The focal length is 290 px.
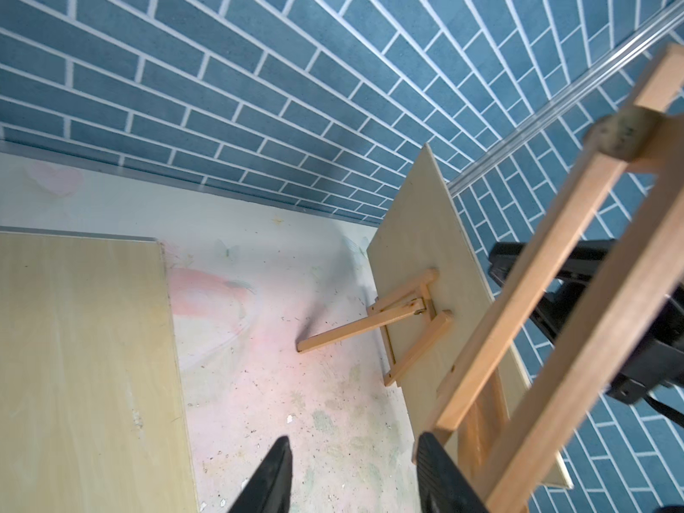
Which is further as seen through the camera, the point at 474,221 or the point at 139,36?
the point at 474,221

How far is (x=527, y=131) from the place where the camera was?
0.755 m

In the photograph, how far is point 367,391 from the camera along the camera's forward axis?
570mm

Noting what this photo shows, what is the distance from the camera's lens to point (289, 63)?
43.7cm

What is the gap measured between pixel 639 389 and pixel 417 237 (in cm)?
36.3

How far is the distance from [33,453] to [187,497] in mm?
151

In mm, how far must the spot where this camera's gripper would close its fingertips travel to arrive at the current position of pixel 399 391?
598

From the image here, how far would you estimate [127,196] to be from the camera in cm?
45.9

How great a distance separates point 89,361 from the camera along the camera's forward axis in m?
0.328

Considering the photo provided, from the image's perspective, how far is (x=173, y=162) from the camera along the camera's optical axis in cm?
51.9

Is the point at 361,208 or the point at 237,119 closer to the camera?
the point at 237,119

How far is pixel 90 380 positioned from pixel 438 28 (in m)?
0.646

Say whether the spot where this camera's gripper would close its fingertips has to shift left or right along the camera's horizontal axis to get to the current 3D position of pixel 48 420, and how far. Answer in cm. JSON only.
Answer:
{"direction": "left", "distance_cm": 29.4}

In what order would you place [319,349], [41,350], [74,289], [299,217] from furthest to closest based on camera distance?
1. [299,217]
2. [319,349]
3. [74,289]
4. [41,350]

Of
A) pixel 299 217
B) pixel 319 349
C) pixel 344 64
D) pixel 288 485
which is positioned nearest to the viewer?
pixel 288 485

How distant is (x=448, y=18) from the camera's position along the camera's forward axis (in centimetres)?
45.7

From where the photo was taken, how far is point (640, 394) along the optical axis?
15.0 centimetres

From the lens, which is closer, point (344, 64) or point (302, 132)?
point (344, 64)

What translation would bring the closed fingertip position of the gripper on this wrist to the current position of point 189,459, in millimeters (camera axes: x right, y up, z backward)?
(-190, -176, -254)

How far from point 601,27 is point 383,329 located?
28.41 inches

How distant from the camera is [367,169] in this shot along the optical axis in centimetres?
70.5

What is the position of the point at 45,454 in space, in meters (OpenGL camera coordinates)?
(-0.282, -0.176, -0.275)

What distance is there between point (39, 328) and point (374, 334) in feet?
1.763

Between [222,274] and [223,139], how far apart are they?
21.5 centimetres

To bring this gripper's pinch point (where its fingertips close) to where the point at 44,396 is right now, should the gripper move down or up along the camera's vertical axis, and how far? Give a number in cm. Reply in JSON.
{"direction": "down", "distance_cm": 7.5}

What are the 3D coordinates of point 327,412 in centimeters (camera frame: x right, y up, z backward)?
(-2.5, -25.8, -49.4)

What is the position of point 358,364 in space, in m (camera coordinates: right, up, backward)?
(0.036, -0.213, -0.589)
